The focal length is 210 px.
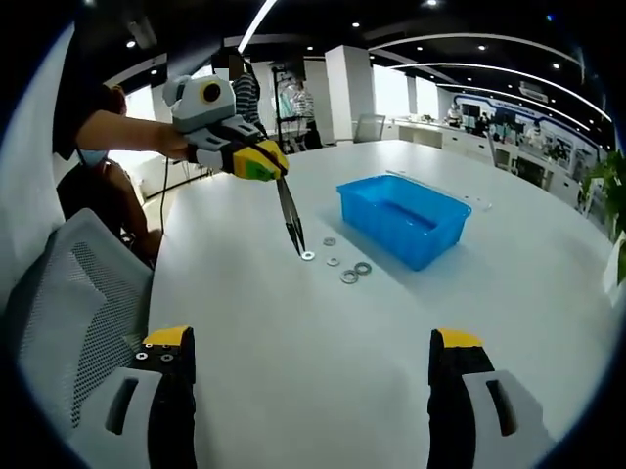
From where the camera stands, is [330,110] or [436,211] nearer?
[436,211]

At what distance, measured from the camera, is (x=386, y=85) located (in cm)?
386.2

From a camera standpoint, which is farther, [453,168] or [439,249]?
[453,168]

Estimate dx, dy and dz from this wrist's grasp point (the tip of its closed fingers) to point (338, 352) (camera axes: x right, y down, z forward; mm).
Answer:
(16, 29, 21)

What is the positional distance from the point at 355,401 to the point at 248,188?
19.96 inches

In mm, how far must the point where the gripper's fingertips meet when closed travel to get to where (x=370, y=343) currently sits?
54

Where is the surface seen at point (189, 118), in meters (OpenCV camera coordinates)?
(-0.138, -0.133, 0.170)

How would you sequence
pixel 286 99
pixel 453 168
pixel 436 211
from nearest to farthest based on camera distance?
pixel 436 211 → pixel 453 168 → pixel 286 99

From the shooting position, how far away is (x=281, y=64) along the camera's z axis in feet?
4.737

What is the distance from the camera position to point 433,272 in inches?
8.10

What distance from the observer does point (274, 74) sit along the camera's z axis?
1.489m

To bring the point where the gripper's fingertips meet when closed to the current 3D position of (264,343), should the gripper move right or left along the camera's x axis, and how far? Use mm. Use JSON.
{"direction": "left", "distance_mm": 47}

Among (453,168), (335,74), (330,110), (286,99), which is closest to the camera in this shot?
(453,168)

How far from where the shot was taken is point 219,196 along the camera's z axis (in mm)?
487

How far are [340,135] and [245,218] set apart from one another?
4279 millimetres

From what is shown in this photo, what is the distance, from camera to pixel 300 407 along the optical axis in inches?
4.29

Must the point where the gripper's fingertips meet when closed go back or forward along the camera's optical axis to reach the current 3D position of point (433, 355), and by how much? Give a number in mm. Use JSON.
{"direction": "back", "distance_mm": 47}

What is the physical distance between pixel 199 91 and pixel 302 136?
7.855ft

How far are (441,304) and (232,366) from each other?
0.655 feet

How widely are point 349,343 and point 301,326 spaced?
1.76 inches

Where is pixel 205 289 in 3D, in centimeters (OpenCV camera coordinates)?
(-12.9, 6.1, 21.6)

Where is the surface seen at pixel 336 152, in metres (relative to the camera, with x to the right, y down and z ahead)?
(0.091, -0.343, 0.772)

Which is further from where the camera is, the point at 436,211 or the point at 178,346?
the point at 436,211

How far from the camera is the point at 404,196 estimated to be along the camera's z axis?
1.057 ft

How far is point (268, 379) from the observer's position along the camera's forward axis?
129 millimetres

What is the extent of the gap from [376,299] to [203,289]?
0.633 feet

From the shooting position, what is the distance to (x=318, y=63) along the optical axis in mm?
3443
